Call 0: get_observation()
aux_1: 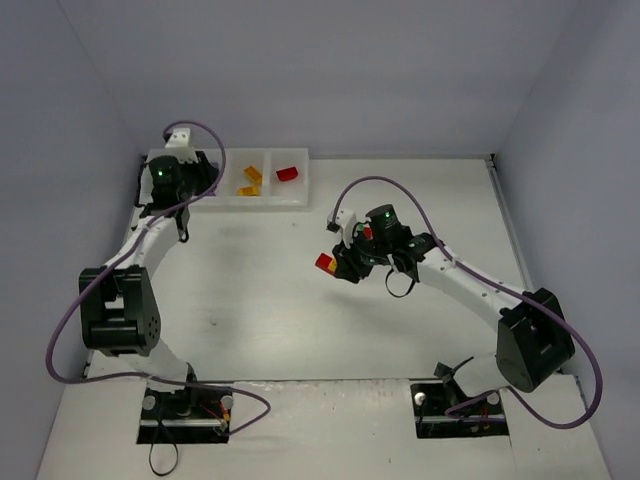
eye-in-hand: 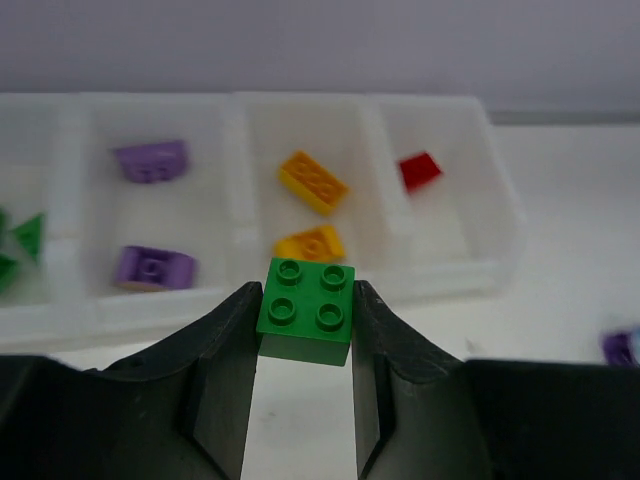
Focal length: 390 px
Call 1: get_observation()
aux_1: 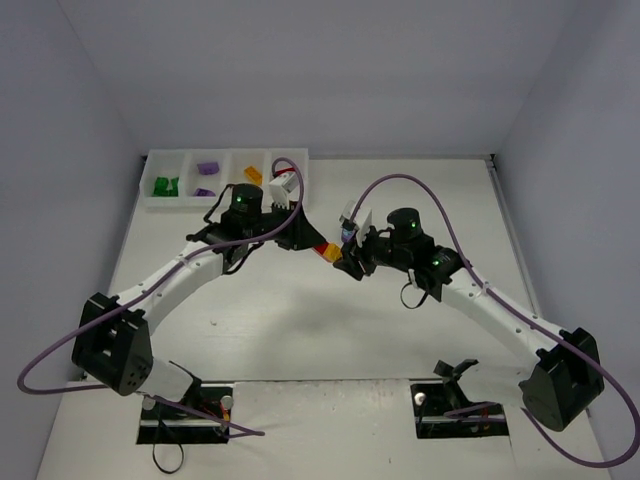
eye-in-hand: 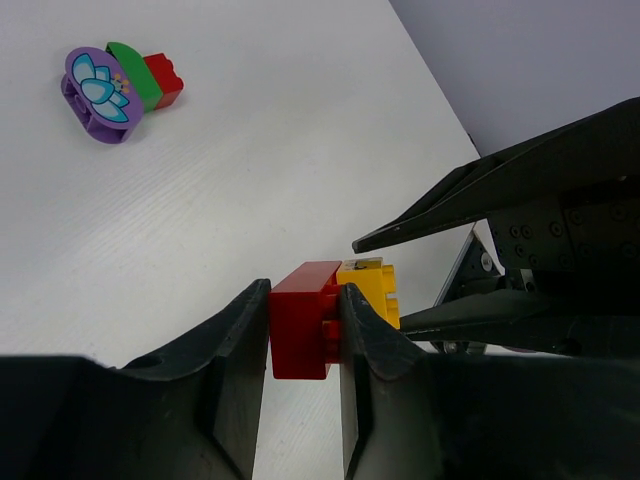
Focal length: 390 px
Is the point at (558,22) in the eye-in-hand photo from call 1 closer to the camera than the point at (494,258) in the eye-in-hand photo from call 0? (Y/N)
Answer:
N.
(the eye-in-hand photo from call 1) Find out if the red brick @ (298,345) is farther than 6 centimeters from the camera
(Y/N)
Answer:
Y.
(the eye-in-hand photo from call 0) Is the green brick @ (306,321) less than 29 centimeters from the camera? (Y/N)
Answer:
Y.
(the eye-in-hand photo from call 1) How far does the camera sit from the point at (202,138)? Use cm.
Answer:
35.2
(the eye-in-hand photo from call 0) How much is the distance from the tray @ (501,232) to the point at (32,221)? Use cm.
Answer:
40.5
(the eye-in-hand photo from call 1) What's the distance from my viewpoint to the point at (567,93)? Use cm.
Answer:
58.1
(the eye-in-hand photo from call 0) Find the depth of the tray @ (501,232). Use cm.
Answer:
35.1
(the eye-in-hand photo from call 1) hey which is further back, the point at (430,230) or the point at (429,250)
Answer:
point at (429,250)
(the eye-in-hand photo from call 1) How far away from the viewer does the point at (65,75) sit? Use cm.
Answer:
28.3
